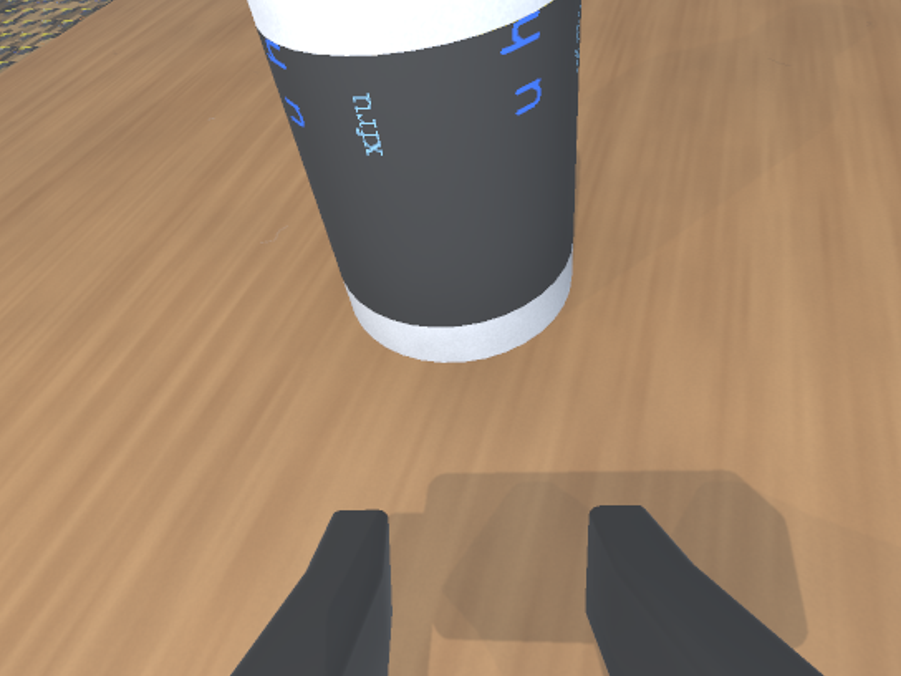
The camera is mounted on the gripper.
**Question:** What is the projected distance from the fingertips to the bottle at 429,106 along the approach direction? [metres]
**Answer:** Something like 0.024 m.

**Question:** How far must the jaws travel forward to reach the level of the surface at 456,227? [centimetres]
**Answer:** I'd say 4.0 cm.

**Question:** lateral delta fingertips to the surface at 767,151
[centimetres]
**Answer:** Maybe 10.7 cm to the right.

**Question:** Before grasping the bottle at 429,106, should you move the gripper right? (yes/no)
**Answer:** No

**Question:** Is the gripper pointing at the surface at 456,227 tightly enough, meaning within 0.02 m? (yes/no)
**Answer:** No

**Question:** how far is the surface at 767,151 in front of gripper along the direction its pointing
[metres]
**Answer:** It's 0.123 m.

